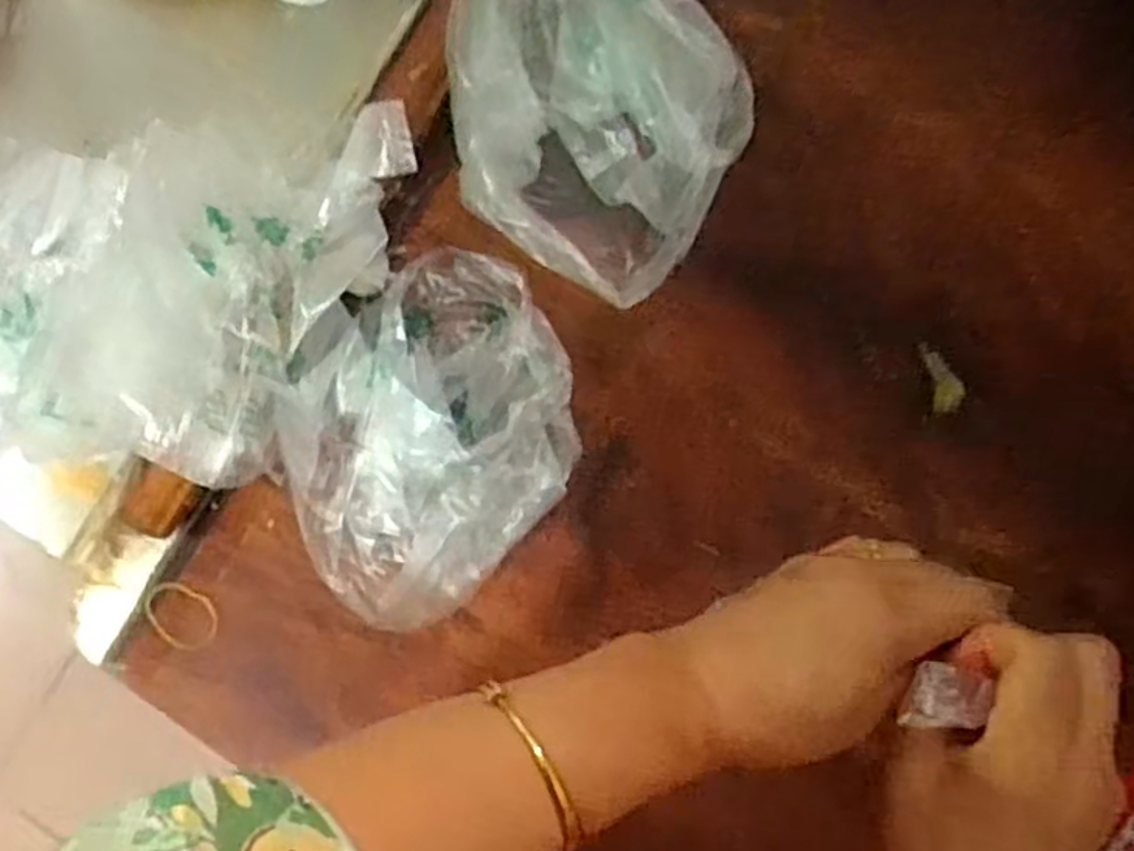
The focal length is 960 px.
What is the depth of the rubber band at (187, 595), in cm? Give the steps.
Opposite edges: (144, 615), (219, 616)
Actual size ≈ 4.3 cm
Apparent size = sqrt((219 - 144)^2 + (616 - 615)^2) = 75 px
Distance = focal length * actual size / apparent size = 960 * 4.3 / 75 = 55.0 cm
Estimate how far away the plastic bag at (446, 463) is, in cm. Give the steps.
Opposite edges: (430, 252), (427, 626)
Actual size ≈ 20.0 cm
Apparent size = sqrt((430 - 427)^2 + (626 - 252)^2) = 374 px
Distance = focal length * actual size / apparent size = 960 * 20.0 / 374 = 51.3 cm
